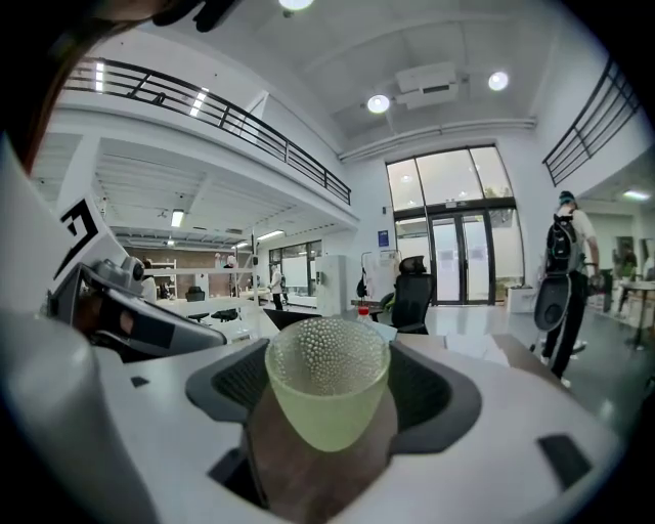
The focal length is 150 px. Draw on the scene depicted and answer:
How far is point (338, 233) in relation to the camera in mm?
4675

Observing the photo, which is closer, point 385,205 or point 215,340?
point 215,340

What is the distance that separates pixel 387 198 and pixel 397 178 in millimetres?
804

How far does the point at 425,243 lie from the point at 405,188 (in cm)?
164.2

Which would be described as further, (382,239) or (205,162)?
(382,239)

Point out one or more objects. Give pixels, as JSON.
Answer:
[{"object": "cup", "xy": [328, 395]}]

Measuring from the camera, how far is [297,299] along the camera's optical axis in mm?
5509

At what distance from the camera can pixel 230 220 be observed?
11.756 ft

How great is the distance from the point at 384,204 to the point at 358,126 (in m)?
2.637

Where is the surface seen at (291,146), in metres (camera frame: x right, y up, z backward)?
(-0.784, 2.437, -2.666)

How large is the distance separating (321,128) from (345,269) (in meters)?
4.069

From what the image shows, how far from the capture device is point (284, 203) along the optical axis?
3131 millimetres

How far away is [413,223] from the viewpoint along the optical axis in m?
3.800

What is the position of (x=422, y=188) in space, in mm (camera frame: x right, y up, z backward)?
(2556, 2114, -3627)

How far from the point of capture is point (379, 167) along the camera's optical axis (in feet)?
13.199

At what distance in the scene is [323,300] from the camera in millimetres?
4376

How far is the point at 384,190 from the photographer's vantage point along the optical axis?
156.34 inches

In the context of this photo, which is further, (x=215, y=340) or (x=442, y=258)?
(x=442, y=258)
